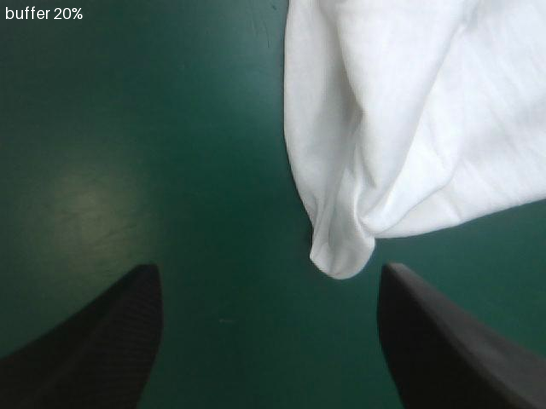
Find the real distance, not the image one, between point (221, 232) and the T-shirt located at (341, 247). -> I'd say 2.5 inches.
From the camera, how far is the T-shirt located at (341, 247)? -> 8.1 inches.
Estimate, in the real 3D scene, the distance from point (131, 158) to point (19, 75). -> That's roughly 2.7 inches.
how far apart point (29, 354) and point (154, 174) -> It's about 5.9 inches.
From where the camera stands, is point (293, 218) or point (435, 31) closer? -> Point (435, 31) sits closer.
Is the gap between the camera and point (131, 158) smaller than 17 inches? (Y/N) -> Y.
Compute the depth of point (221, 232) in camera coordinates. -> 8.8 inches or so.
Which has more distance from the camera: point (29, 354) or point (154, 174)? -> It would be point (154, 174).
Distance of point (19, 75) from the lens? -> That's 8.4 inches.
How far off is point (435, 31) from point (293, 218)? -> I'd say 4.3 inches.
